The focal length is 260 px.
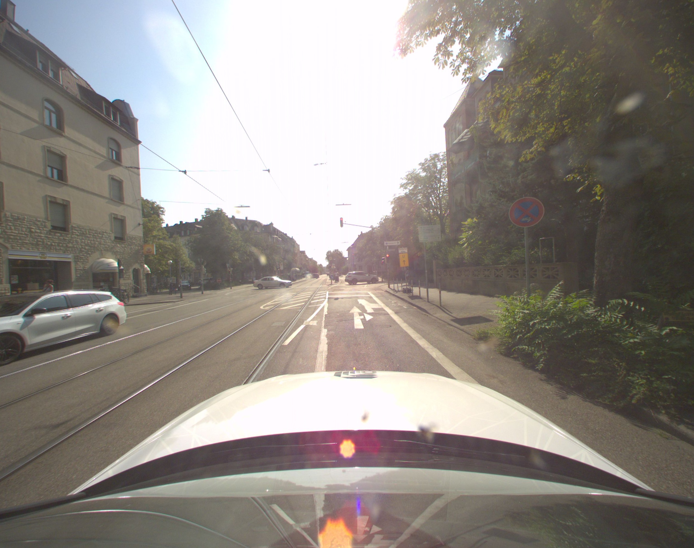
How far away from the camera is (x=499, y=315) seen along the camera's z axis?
517 centimetres

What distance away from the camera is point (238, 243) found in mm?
45182

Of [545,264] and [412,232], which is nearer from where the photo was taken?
[545,264]

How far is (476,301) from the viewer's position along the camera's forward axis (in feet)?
35.8

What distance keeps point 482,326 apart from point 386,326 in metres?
2.57

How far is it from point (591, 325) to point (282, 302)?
514 inches

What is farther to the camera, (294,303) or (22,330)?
(294,303)

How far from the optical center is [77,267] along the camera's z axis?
62.3 ft

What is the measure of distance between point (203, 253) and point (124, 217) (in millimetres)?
17726

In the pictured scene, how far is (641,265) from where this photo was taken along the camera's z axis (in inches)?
239

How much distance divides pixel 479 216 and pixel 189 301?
21083mm

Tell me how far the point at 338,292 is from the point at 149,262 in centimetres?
2553

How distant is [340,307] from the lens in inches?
465

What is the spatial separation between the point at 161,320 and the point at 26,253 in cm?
1345

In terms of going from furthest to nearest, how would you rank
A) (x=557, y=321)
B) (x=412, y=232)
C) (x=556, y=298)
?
(x=412, y=232)
(x=556, y=298)
(x=557, y=321)

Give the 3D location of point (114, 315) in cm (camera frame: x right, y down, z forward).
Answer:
(-747, 135, 818)

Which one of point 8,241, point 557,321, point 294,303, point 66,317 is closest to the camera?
point 557,321

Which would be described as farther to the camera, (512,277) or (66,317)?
(512,277)

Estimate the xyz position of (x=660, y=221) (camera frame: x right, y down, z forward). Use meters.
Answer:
(6.62, -1.09, 5.58)

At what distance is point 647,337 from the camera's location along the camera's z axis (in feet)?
10.2

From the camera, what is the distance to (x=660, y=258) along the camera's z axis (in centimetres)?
563

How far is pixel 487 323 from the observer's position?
7.17m

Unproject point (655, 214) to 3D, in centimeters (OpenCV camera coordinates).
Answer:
(659, -123, 564)
